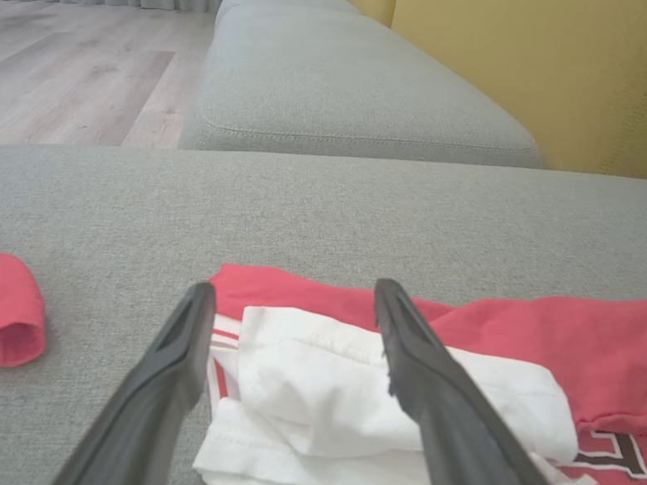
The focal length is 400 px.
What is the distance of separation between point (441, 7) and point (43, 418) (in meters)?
1.26

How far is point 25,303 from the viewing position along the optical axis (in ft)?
0.56

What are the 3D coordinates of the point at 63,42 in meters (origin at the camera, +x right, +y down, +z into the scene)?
(-1.382, -1.073, 2.050)

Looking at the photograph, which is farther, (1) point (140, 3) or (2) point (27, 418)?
(1) point (140, 3)

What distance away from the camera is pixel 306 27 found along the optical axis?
1023 mm

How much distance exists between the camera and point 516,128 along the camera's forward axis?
0.68 meters

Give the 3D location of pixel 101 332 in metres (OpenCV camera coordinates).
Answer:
(-0.111, 0.045, 0.192)

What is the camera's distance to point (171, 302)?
0.700ft

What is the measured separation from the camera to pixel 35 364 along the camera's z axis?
0.17 metres

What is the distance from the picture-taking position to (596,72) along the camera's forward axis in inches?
24.56

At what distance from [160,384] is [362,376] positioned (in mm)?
101

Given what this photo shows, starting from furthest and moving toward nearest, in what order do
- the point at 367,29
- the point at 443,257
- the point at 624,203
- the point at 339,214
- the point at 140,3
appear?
the point at 140,3
the point at 367,29
the point at 624,203
the point at 339,214
the point at 443,257

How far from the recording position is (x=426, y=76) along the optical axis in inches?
30.73

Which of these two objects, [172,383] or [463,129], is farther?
[463,129]

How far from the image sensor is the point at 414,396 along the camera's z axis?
0.252 ft

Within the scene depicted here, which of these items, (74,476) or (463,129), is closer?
(74,476)

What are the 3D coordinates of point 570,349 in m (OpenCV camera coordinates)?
(0.118, 0.051, 0.198)

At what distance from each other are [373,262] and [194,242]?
0.384 feet

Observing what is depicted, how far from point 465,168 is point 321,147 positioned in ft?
0.69

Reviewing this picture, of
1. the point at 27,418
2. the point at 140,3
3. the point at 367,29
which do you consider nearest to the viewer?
the point at 27,418

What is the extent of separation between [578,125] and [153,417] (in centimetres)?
75.4

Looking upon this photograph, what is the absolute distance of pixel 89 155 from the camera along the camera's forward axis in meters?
0.36

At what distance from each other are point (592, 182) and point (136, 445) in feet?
1.66
